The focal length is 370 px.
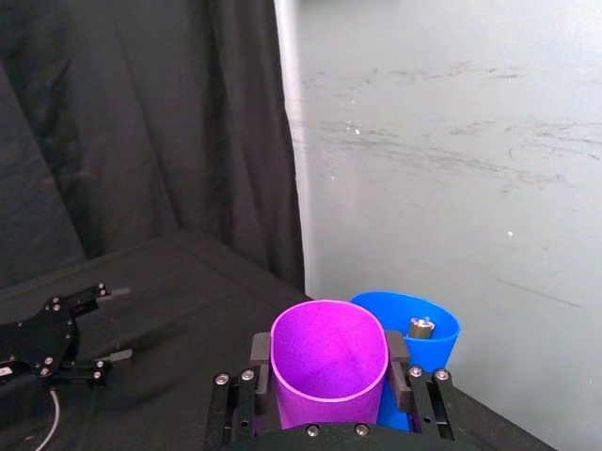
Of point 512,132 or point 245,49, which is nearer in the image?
point 512,132

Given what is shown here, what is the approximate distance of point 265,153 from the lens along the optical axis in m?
0.875

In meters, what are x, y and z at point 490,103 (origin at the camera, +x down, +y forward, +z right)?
(-0.180, 0.539, 0.279)

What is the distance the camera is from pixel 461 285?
26.96 inches

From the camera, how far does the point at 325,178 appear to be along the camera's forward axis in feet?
2.912

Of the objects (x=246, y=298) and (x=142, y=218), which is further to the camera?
(x=142, y=218)

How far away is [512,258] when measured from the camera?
592 millimetres

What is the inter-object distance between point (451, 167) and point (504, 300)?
9.60 inches

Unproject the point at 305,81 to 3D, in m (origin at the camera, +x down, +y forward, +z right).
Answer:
(-0.326, 0.829, 0.011)

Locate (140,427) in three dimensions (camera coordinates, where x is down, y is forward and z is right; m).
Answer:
(0.206, 0.376, -0.164)

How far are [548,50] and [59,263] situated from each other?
884 millimetres

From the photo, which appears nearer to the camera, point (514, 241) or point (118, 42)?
point (514, 241)

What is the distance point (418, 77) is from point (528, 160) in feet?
0.722

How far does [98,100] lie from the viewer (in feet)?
2.254

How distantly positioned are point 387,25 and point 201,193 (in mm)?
513

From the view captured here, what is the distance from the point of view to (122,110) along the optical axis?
2.341ft

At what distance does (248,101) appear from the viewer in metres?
0.823

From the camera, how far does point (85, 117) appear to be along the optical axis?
0.685 meters

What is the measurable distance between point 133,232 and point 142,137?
0.207 meters

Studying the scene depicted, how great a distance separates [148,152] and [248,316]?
0.438 m

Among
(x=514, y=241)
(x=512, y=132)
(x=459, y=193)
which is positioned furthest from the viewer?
(x=459, y=193)

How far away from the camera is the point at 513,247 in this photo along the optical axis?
1.916ft

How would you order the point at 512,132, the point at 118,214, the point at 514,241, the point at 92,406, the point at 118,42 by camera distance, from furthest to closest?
the point at 118,214 → the point at 118,42 → the point at 514,241 → the point at 512,132 → the point at 92,406
